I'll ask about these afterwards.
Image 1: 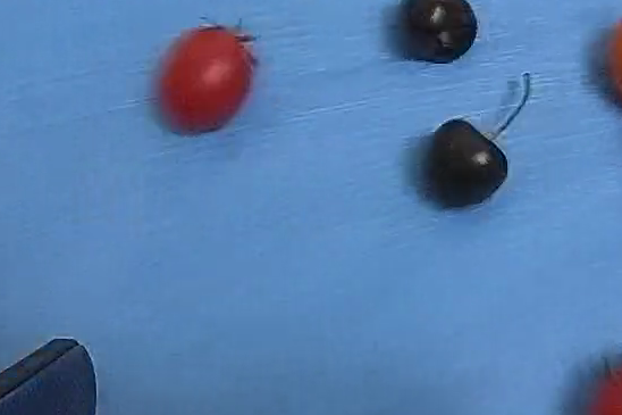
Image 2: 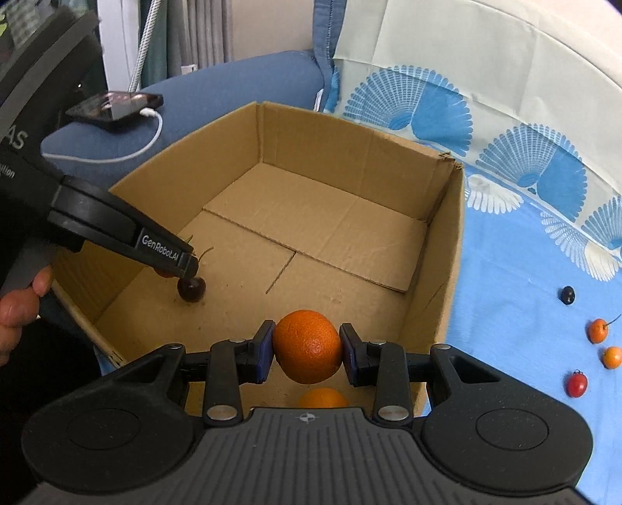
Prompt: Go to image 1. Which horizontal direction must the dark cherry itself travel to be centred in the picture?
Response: Left

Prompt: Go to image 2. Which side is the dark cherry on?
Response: Left

